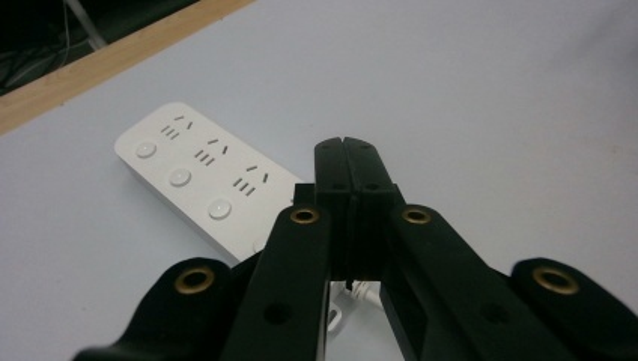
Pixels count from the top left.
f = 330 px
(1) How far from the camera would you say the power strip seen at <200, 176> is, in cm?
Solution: 23.4 cm.
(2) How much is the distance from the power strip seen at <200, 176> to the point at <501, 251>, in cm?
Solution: 21.6 cm.
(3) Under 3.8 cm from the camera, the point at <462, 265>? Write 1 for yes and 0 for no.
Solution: 0
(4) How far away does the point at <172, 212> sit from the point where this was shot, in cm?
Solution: 25.2 cm.
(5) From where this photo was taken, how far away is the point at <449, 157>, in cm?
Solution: 26.9 cm.
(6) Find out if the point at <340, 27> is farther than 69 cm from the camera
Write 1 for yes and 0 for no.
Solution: 0
